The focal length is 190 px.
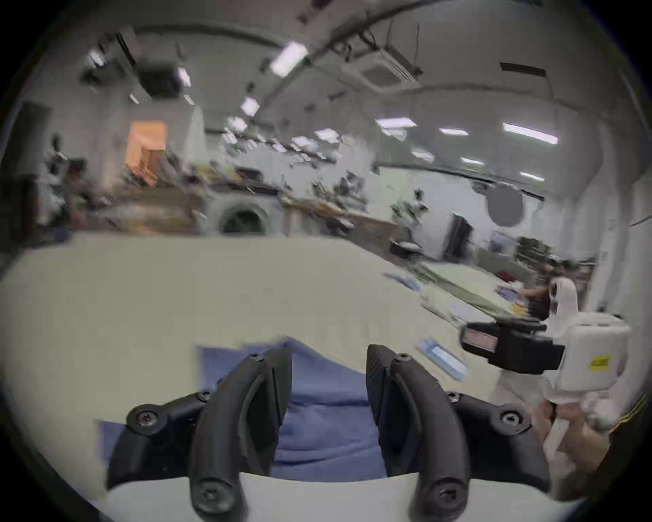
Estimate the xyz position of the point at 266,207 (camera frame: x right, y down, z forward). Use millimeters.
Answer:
(-477, -431, 1458)

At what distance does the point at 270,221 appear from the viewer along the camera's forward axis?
1.537 m

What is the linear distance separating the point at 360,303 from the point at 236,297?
37.2 centimetres

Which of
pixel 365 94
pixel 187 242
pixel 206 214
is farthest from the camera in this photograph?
pixel 365 94

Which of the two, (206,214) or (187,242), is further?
(206,214)

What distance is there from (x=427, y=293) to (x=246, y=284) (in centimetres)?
73.4

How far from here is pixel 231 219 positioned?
1.362 meters

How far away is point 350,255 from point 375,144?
724.6 centimetres

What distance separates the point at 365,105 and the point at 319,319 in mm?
7906

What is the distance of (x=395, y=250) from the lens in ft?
13.177

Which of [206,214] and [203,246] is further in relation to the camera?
[206,214]

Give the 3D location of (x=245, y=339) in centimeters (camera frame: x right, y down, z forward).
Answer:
(-16.5, 15.9, 35.2)

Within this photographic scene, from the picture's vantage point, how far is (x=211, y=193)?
1.179 meters

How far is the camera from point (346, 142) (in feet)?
20.521

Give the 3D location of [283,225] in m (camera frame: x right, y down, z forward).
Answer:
(-0.388, -0.327, 1.690)

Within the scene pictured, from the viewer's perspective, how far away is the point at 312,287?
633 millimetres

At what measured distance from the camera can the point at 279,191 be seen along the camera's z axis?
1.481 meters

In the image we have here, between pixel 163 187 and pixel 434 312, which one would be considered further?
pixel 163 187

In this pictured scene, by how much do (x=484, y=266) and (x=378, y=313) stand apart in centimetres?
343.1

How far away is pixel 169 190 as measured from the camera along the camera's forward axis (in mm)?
1059

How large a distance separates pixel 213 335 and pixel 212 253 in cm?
46.1

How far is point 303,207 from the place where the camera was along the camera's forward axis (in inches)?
66.22

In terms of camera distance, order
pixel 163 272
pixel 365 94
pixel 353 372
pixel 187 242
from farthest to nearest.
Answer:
pixel 365 94 → pixel 187 242 → pixel 163 272 → pixel 353 372
